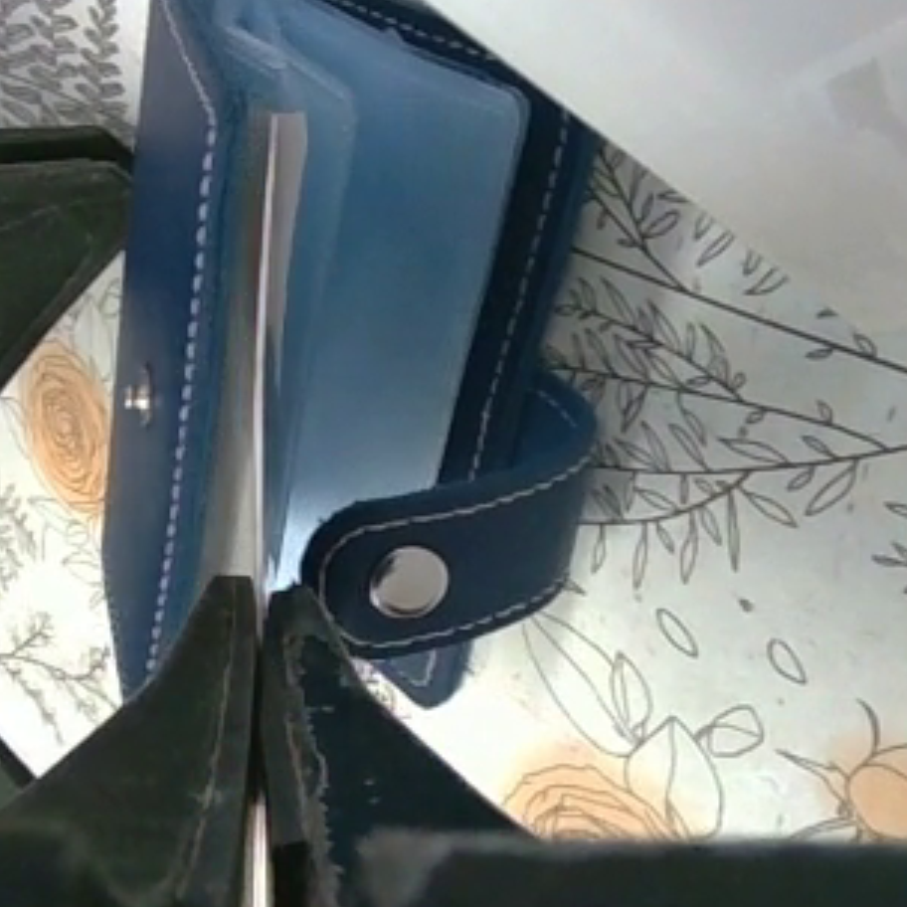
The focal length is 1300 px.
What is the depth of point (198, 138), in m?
0.154
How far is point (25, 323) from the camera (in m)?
0.224
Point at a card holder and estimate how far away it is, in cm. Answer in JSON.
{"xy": [335, 111], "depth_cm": 15.2}
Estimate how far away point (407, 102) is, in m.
0.155
